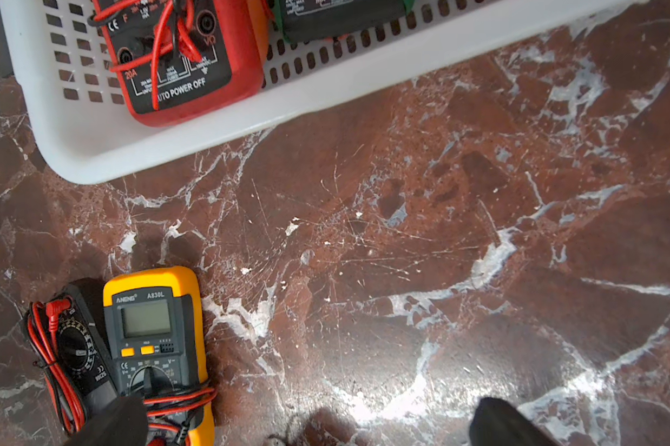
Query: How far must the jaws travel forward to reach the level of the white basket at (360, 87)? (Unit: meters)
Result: About 0.081 m.
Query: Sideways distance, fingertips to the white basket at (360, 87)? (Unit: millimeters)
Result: Roughly 19 mm to the right for the white basket at (360, 87).
